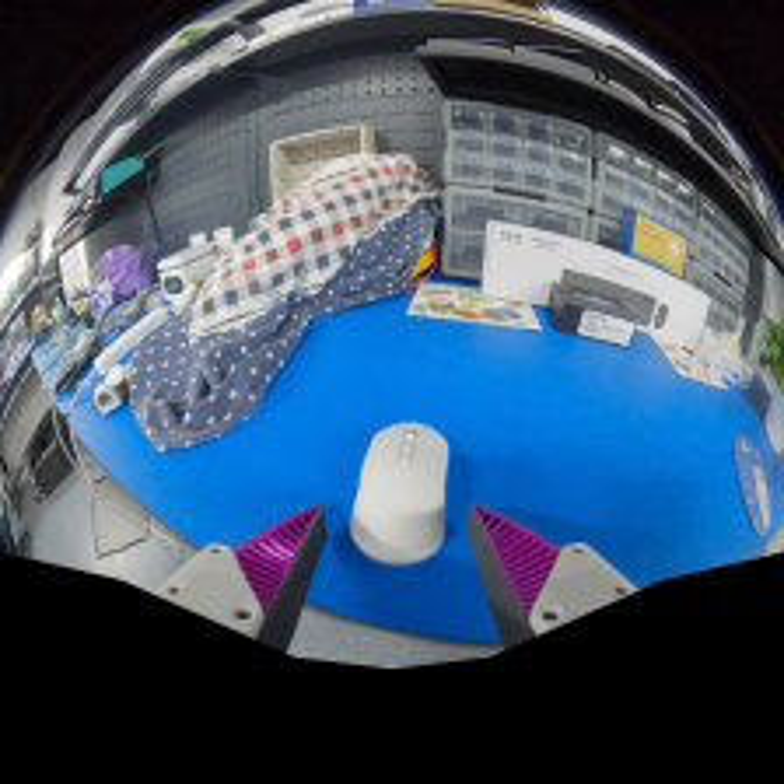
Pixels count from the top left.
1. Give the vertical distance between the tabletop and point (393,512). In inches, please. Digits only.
1.1
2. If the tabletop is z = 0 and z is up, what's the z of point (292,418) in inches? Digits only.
0.0
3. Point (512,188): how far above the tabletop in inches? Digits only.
8.1
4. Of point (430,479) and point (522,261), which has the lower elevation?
point (430,479)
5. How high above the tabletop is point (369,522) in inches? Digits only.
0.8
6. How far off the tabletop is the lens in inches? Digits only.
7.9
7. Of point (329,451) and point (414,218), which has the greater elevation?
point (414,218)
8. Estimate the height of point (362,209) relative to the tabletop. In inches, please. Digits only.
6.0
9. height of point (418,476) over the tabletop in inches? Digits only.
1.2
